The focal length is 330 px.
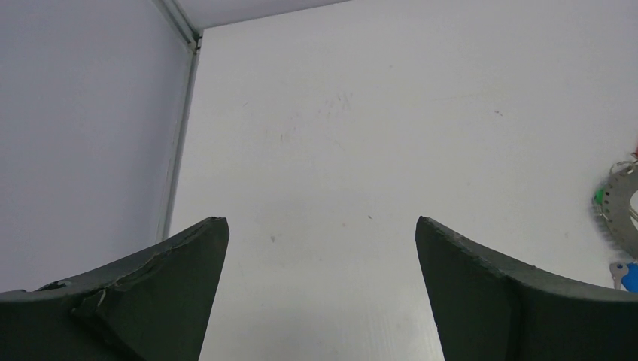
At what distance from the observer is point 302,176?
0.471m

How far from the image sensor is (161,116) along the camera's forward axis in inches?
23.07

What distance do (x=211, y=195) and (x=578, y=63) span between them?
0.549m

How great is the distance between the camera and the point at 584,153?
0.389m

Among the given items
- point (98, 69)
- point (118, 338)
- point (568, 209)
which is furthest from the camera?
point (98, 69)

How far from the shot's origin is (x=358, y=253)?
0.409 meters

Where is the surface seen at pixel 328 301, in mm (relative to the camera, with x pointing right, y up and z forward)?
(6, -143, 396)

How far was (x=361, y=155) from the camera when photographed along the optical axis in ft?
1.509

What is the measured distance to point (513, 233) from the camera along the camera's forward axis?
0.374 metres

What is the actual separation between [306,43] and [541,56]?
36.2 centimetres

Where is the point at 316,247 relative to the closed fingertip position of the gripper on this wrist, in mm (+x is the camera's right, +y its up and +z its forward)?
(-8, -64, 276)

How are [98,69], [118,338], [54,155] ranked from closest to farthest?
[118,338], [54,155], [98,69]

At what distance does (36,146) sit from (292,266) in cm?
33.7

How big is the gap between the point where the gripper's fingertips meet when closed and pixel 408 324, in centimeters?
27.5

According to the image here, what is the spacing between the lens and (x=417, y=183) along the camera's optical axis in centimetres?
42.5

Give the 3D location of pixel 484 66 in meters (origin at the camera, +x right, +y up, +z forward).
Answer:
(0.232, 0.169, 0.468)

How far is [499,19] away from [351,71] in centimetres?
23.6

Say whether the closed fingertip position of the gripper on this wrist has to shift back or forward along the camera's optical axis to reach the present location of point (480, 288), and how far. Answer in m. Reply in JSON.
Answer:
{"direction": "back", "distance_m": 0.063}

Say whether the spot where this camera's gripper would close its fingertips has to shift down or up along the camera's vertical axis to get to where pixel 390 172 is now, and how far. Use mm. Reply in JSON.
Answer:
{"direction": "up", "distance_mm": 33}

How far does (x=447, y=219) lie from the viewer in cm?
39.8

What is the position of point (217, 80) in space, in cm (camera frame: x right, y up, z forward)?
(-19.2, 18.8, 59.2)

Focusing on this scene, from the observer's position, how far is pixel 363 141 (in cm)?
46.8

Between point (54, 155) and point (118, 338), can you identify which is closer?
point (118, 338)

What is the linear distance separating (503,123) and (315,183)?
0.863ft

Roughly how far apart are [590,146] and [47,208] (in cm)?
65.3

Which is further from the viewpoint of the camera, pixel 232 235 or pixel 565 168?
pixel 232 235

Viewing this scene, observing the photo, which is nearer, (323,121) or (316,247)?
(316,247)
